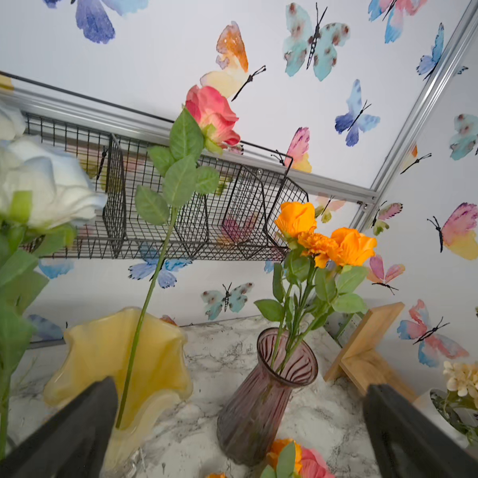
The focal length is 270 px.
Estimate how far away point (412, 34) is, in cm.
56.8
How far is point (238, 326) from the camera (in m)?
0.735
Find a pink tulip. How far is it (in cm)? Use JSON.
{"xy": [208, 106], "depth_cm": 31.9}
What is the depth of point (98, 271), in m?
0.510
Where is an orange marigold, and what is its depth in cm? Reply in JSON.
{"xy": [322, 247], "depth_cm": 38.5}
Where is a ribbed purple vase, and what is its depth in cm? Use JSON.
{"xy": [250, 417], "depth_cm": 41.3}
